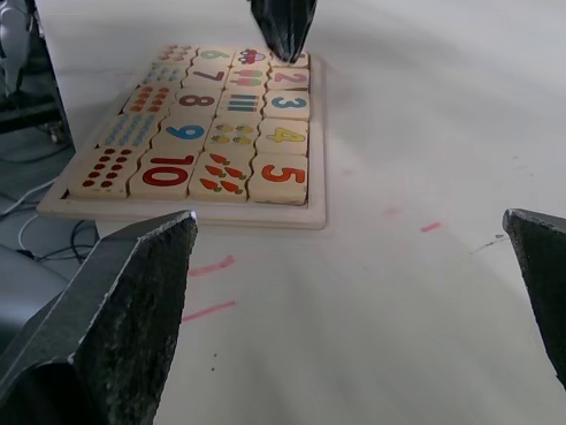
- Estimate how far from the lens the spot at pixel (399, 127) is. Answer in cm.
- About 27.9 cm
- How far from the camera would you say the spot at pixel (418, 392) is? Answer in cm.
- About 14.8 cm
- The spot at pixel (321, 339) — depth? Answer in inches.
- About 6.4 in
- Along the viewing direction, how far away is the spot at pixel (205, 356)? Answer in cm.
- About 15.8 cm
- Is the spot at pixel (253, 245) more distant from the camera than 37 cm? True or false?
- False
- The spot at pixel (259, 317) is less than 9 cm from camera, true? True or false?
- False
